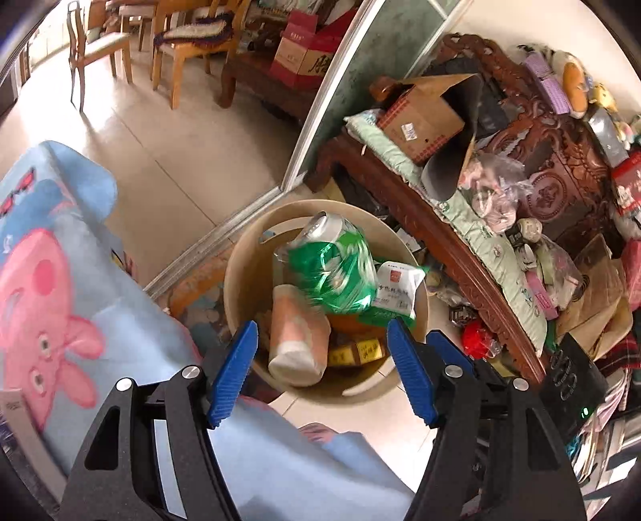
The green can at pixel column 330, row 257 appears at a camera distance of 21.7 cm.
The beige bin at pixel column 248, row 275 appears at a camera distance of 23.0 cm.
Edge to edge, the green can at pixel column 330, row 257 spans 9.9 cm.
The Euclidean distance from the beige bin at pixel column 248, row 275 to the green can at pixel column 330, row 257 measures 8.1 cm.
